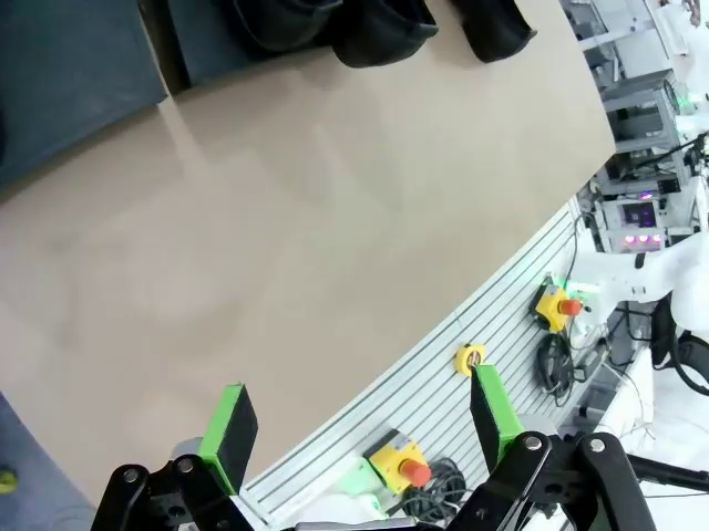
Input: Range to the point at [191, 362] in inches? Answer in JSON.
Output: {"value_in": 14.2}
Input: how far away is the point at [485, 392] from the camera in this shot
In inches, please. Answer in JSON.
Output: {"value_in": 4.8}
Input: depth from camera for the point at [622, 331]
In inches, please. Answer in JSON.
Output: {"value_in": 108.6}
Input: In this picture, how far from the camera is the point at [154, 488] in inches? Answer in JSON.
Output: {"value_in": 3.7}
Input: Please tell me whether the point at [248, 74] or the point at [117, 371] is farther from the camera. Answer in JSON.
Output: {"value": "point at [248, 74]"}
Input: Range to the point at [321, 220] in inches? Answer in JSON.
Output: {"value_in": 17.0}
